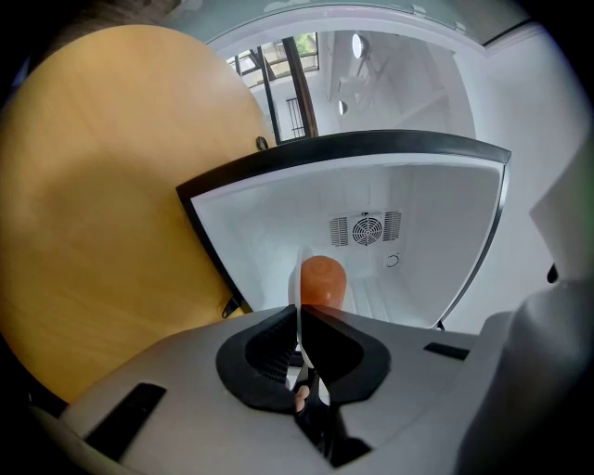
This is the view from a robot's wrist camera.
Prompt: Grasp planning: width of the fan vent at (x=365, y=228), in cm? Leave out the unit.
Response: 8.0

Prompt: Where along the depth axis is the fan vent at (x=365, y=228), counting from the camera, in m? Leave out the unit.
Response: 0.349

